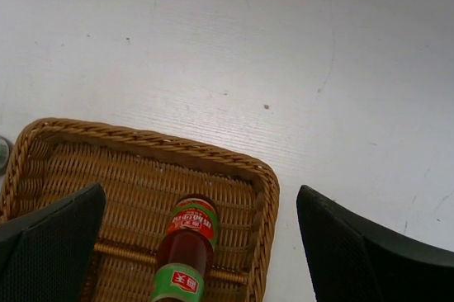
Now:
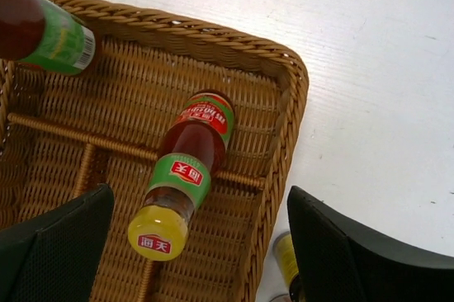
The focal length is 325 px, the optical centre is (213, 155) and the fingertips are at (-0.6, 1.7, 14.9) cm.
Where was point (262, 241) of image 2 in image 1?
out of view
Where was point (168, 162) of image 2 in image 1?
[168, 272]
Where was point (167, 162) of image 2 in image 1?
[167, 273]
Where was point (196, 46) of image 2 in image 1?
[182, 158]
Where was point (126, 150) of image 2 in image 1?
[122, 254]
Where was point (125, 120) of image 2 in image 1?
[117, 221]
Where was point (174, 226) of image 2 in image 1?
out of view
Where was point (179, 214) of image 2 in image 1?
out of view
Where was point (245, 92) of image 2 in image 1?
[225, 193]
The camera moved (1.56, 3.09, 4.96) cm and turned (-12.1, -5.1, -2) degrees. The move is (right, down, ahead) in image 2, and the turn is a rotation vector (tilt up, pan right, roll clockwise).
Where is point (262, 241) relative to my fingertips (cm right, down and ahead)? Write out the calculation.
Match in image 1: out of view, so can't triangulate
Depth ≈ 29.8 cm
Right of the camera = (x - centre x) * depth / focal length = (262 - 213) * 29.8 / 325 = 4.5 cm
Down from the camera = (y - centre y) * depth / focal length = (241 - 155) * 29.8 / 325 = 7.9 cm
Offset = (right, down, depth) - fingertips = (4.5, 7.9, 29.8) - (-0.6, 1.7, 14.9) = (5.1, 6.2, 14.9) cm
If I closed now, would that point be between the fingertips? no
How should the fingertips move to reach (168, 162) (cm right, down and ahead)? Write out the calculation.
Match in image 1: (168, 272)
Lens distortion: small
With the camera's turn undone = (168, 272) rotated by (12.1, 5.1, 2) degrees = (196, 197)
Shift in y = 197 - 162 = 35 px
Pixels from centre = 197 - 155 = 42 px
Depth = (focal length * move down - pixels from centre * move ahead) / shift = (325 * 3.09 - 42 * 4.96) / 35 = (1004.25 - 208.32) / 35 = 795.93 / 35 = 22.7 cm
Right of the camera = (x - centre x) * depth / focal length = (168 - 213) * 22.7 / 325 = -3.1 cm
Down from the camera = (y - centre y) * depth / focal length = (162 - 155) * 22.7 / 325 = 0.5 cm
Offset = (right, down, depth) - fingertips = (-3.1, 0.5, 22.7) - (-0.6, 1.7, 14.9) = (-2.5, -1.2, 7.8) cm
If I closed now, would that point be between the fingertips? no
